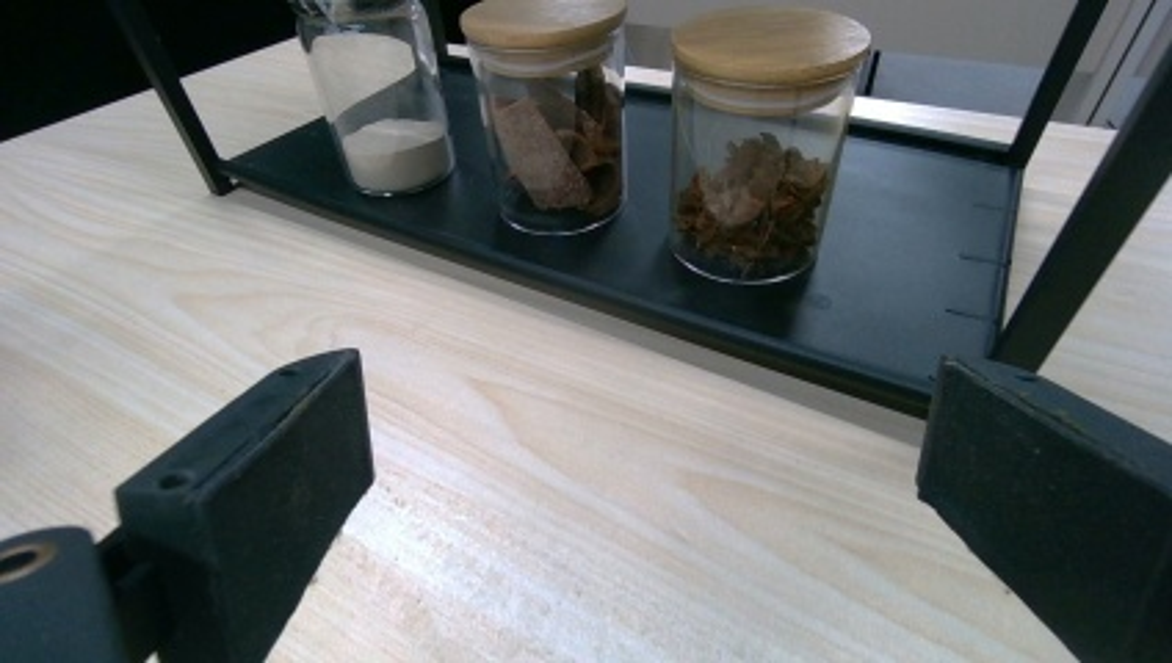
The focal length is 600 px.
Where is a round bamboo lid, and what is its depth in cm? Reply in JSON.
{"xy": [747, 45], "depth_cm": 20.1}
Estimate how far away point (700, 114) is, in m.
0.209
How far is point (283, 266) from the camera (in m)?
0.288
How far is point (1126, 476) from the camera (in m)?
0.057
